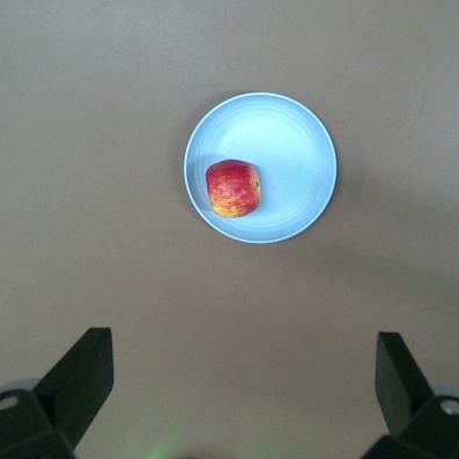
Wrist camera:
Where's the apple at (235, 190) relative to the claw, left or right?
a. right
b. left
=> b.
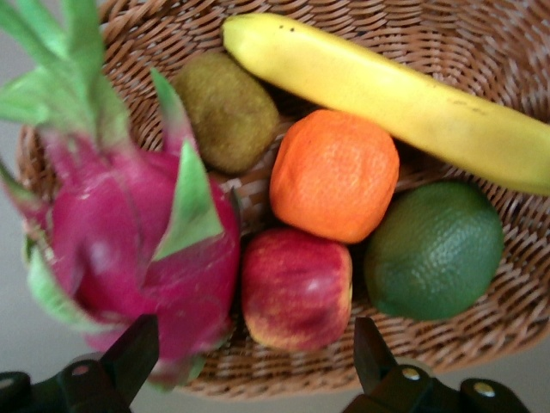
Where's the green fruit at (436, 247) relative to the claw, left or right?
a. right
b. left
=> a.
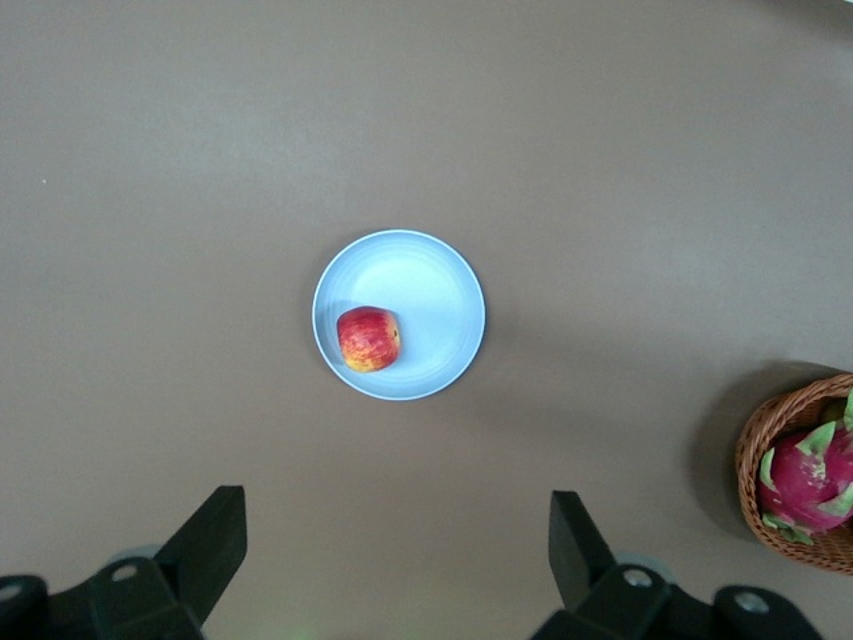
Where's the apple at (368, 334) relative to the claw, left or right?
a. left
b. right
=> a.
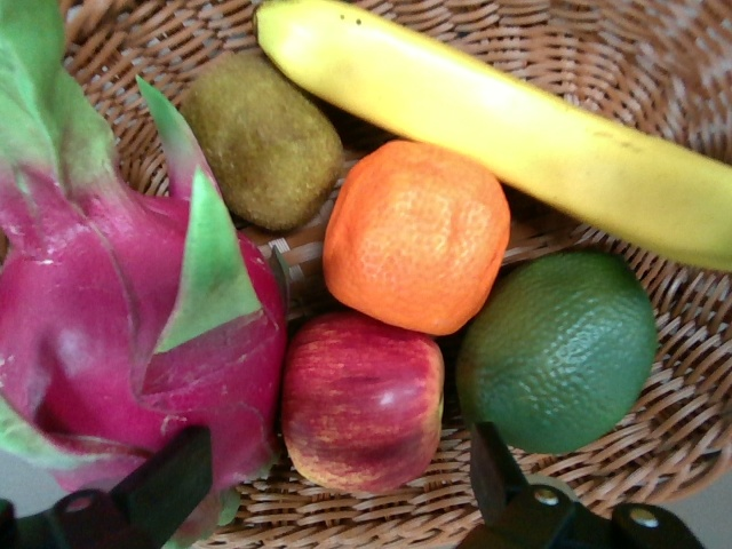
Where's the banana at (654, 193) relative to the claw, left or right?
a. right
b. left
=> a.
